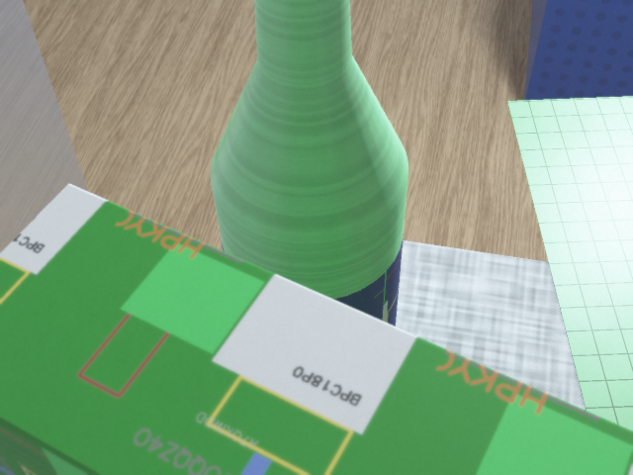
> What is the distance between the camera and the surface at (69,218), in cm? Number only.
17.9
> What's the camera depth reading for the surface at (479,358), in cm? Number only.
48.5
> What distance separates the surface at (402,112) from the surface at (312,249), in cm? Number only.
160.4
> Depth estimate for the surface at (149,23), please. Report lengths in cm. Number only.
210.0
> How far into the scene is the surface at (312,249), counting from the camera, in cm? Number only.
30.6
